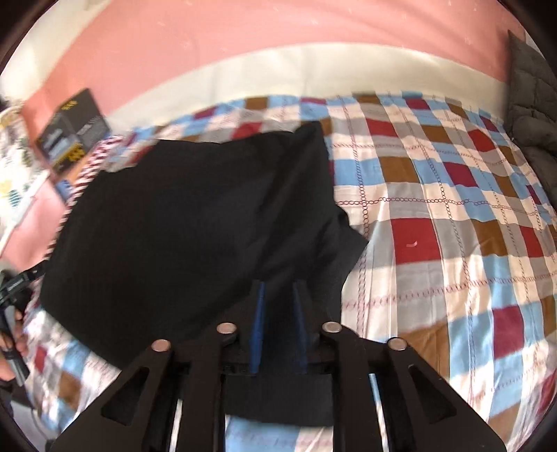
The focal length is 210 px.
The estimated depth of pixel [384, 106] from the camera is 17 inches.
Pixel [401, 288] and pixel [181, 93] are 30 inches apart.
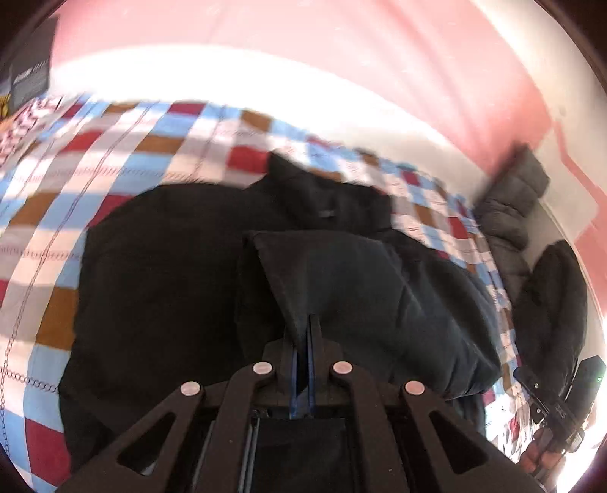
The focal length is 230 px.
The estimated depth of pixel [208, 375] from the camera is 6 inches.
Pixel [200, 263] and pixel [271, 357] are 5 inches apart.
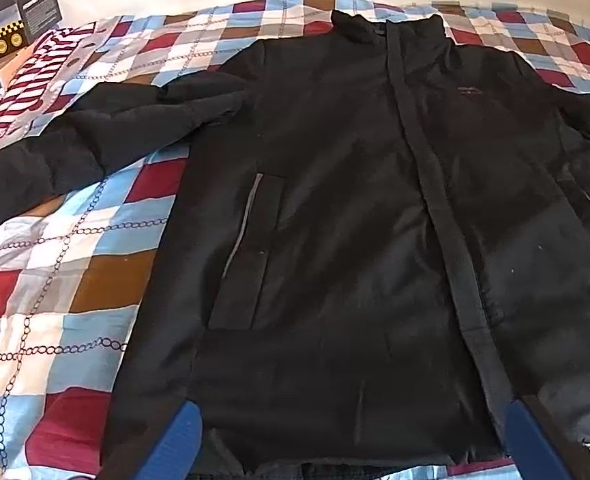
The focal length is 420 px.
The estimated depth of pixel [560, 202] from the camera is 14 inches.
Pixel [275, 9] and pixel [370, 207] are 26 inches apart.
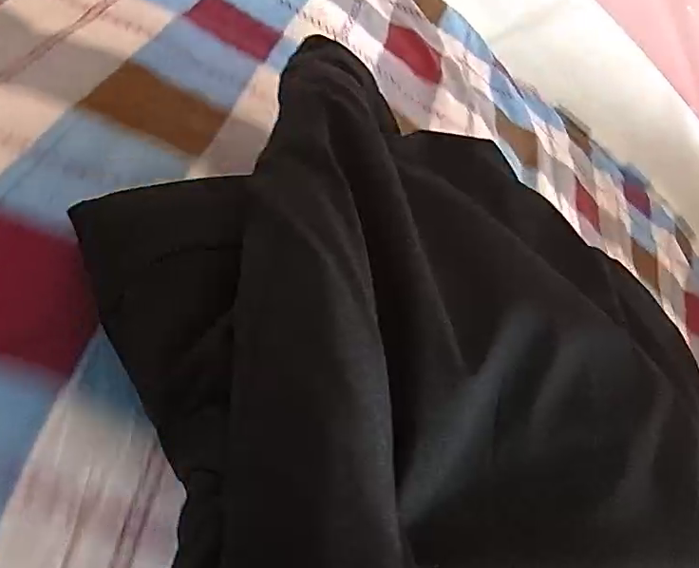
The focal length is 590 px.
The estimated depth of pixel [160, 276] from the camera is 7 inches.
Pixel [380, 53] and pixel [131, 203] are 16 inches apart.
